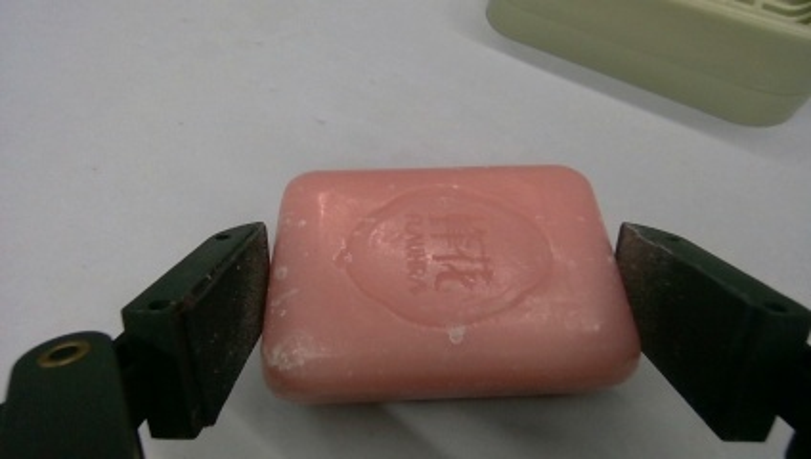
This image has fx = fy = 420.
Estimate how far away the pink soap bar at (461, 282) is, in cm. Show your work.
Actual size ~ 6.9 cm
Opposite edges: (270, 288), (618, 278)
Size in pixels = sqrt((618 - 270)**2 + (288 - 278)**2) = 348 px
Distance = focal length * actual size / size in pixels = 420 * 6.9 / 348 = 8.3 cm
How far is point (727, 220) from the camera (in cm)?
12.8
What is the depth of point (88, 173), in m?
0.136
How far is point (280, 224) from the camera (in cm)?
9.0
